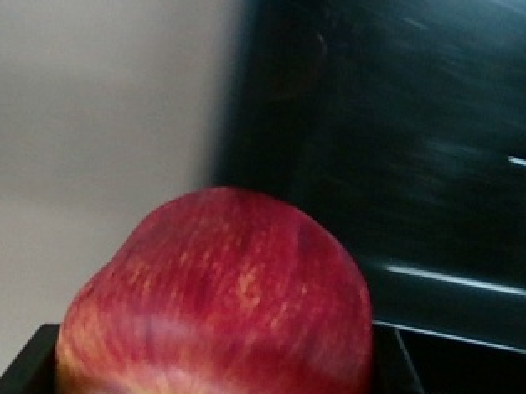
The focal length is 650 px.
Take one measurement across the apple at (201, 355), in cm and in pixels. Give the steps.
True span: about 6.7 cm
Opposite edges: (56, 355), (372, 355)
Span in the image = 372 - 56 = 316 px
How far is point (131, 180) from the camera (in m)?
0.364
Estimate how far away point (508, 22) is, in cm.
32.6
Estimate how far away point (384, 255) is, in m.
0.365
